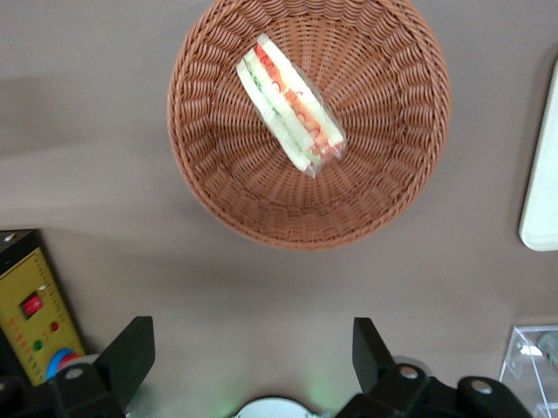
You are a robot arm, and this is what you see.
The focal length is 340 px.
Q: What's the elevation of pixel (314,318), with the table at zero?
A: Roughly 0.0 in
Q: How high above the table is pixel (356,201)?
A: Roughly 0.8 in
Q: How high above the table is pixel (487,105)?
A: Roughly 0.0 in
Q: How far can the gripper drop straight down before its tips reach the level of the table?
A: Roughly 11.3 in
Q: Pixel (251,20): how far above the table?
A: Roughly 1.1 in
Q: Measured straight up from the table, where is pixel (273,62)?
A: Roughly 2.6 in
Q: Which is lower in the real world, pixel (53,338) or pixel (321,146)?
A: Pixel (53,338)
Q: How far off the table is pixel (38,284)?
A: Roughly 1.7 in
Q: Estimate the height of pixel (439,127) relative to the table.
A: Roughly 2.2 in
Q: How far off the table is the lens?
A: Roughly 16.3 in
